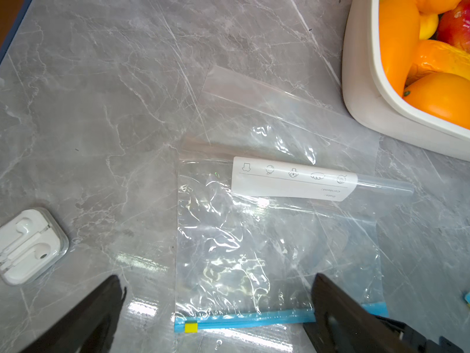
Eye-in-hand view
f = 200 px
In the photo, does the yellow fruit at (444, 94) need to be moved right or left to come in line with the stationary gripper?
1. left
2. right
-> 1
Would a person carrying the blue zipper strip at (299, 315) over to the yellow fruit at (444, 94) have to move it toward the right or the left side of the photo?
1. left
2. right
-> 2
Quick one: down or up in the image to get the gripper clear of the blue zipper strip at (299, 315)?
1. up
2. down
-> 1
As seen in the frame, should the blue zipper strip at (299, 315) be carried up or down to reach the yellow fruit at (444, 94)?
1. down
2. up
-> 2
